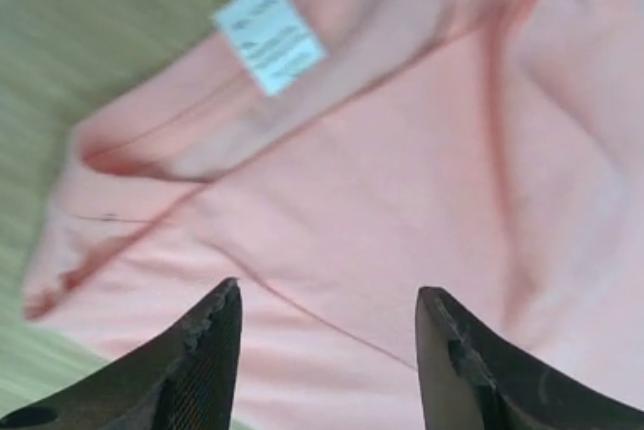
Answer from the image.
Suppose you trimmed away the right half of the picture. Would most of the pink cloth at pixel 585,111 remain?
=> no
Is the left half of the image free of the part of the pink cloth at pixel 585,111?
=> yes
